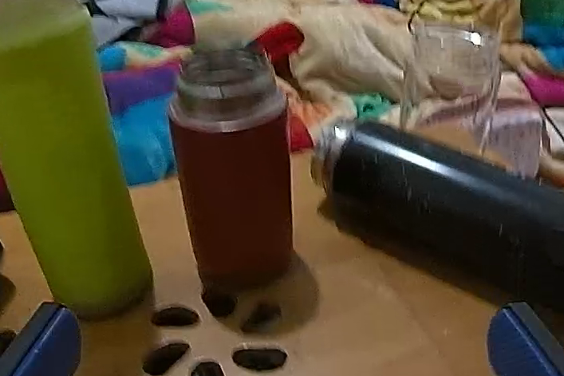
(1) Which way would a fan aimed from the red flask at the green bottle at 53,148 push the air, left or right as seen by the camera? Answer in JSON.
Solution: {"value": "left"}
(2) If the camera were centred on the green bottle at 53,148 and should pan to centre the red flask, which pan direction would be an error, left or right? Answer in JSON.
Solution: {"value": "left"}
